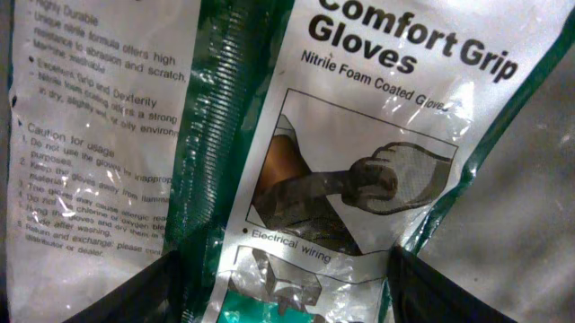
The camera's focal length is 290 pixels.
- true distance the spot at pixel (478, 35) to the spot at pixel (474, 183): 4 cm
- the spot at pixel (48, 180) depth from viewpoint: 9 cm
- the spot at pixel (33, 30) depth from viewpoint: 7 cm
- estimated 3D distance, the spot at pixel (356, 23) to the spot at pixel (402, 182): 4 cm
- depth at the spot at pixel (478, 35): 7 cm
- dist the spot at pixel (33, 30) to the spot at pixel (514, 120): 13 cm
